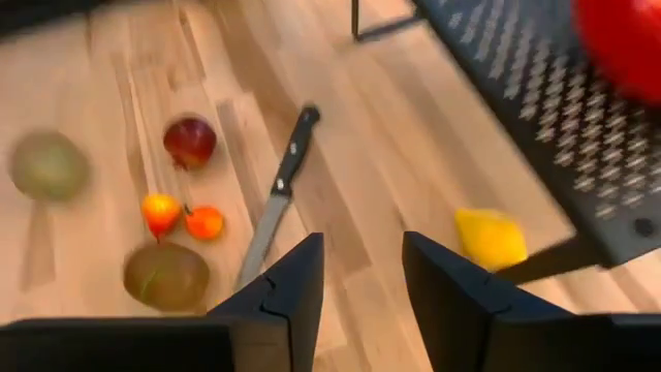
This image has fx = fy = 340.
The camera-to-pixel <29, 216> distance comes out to 33 cm.
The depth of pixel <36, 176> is 30 cm.
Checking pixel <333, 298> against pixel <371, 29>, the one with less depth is pixel <333, 298>.
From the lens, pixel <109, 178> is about 34 cm away.
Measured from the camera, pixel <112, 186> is 34 cm away.
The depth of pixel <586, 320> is 4 cm.
